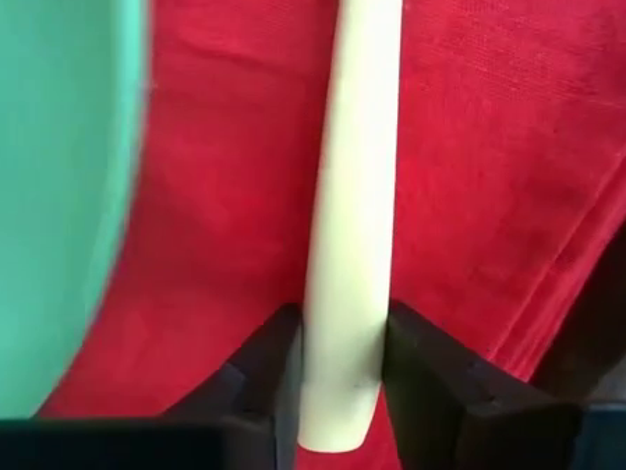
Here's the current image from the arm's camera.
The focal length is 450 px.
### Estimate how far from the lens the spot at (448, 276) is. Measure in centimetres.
approx. 11.5 cm

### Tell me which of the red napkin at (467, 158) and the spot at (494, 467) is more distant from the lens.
the red napkin at (467, 158)

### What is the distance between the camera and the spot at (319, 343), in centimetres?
approx. 9.5 cm

